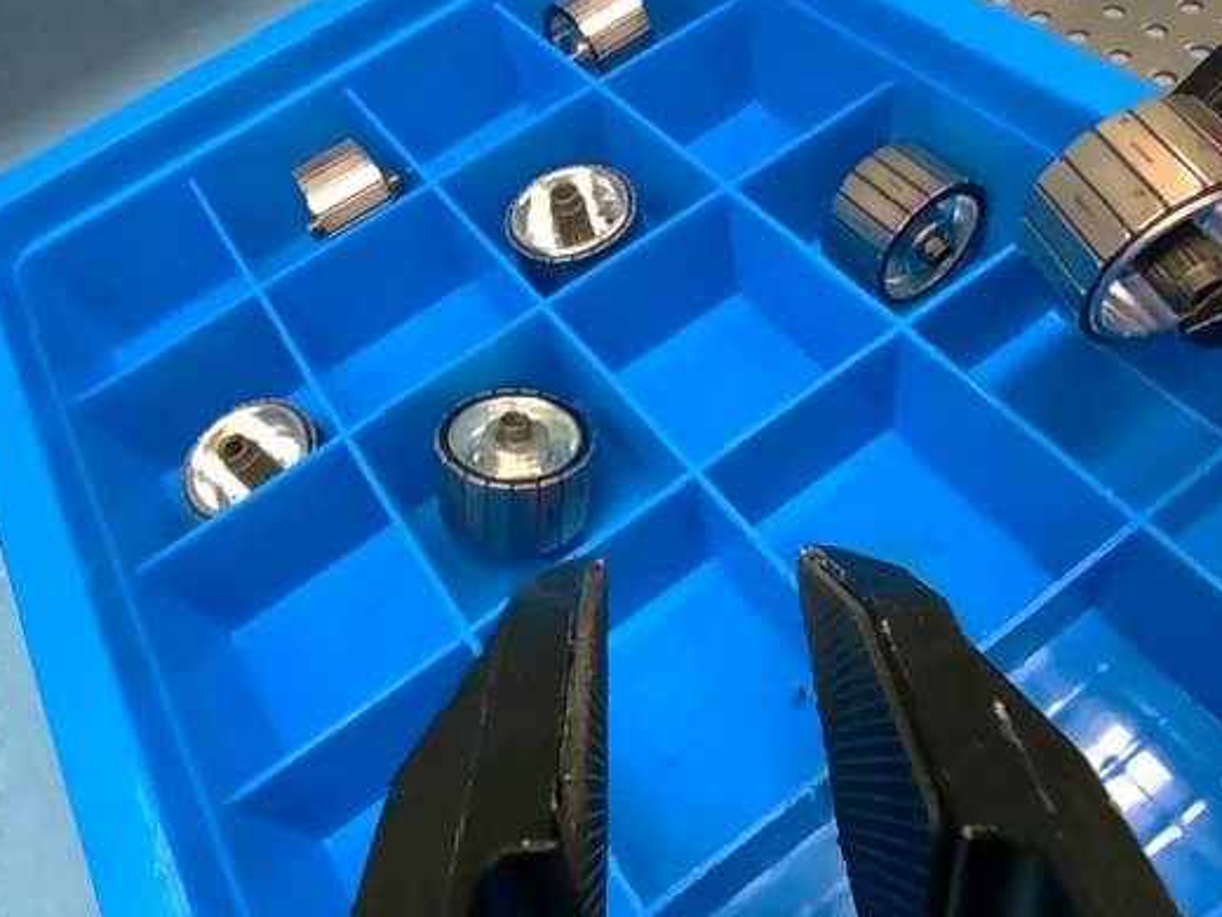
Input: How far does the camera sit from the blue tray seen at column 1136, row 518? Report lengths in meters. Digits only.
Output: 0.152
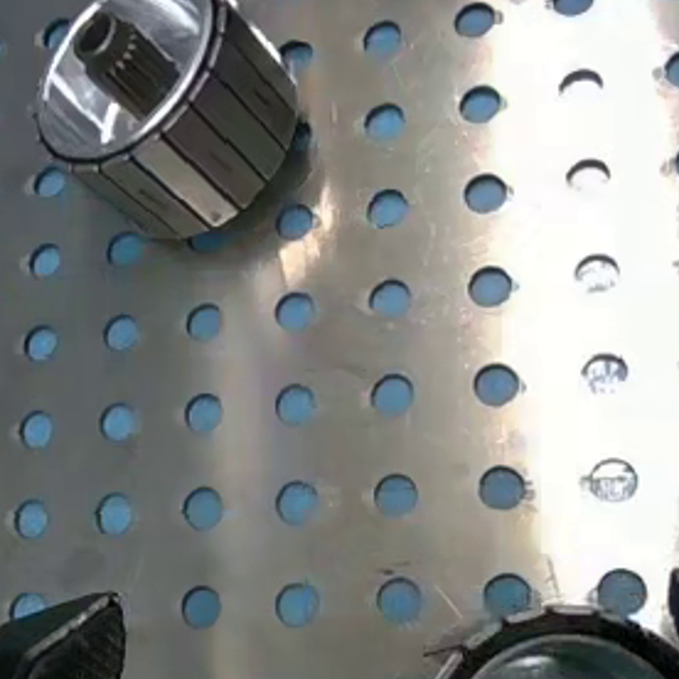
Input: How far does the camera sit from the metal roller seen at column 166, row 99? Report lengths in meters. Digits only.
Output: 0.140
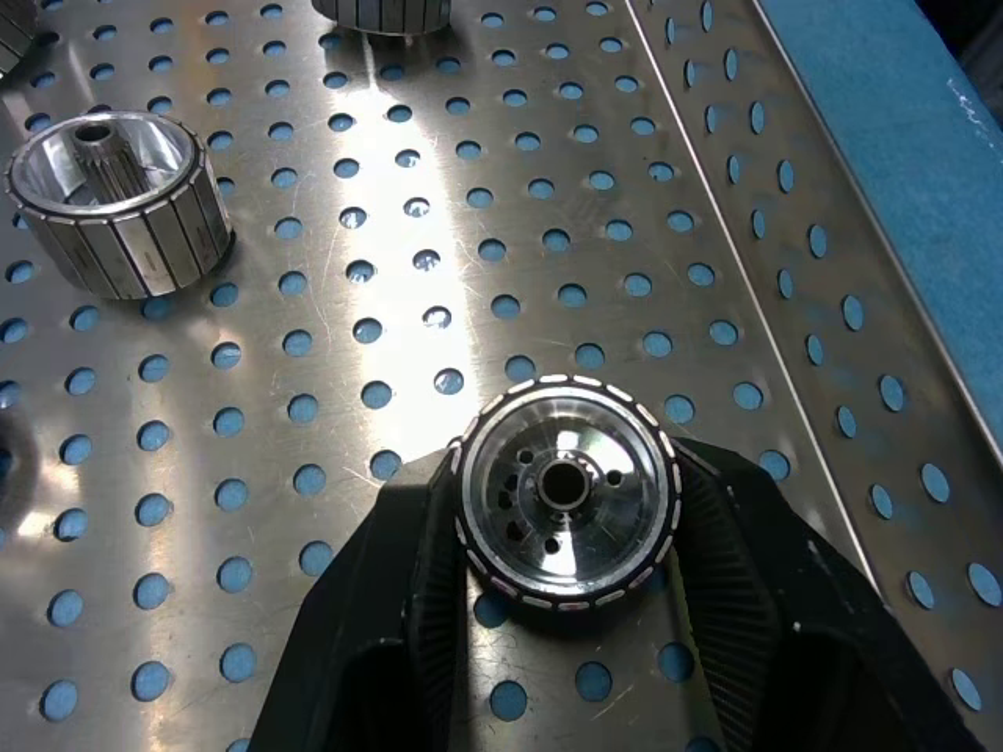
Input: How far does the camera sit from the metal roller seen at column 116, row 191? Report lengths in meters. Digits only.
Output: 0.118
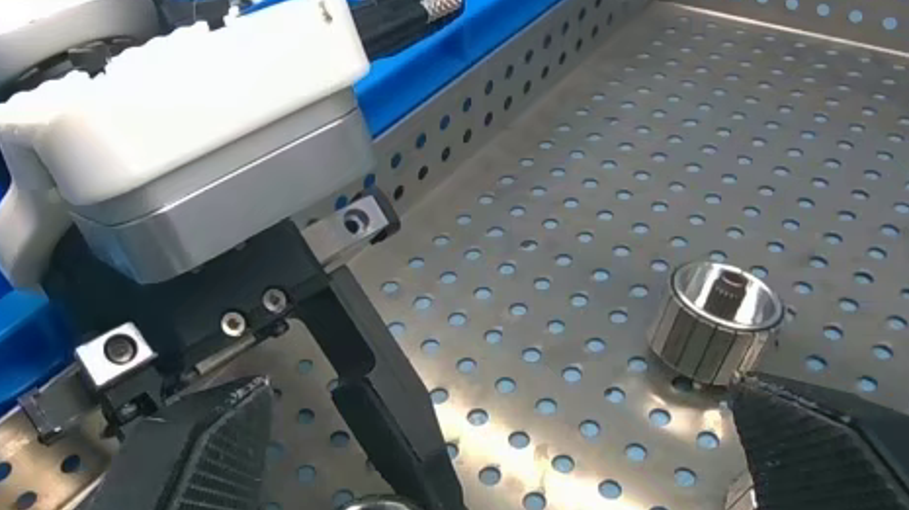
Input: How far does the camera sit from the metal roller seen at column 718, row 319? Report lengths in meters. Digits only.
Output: 0.236
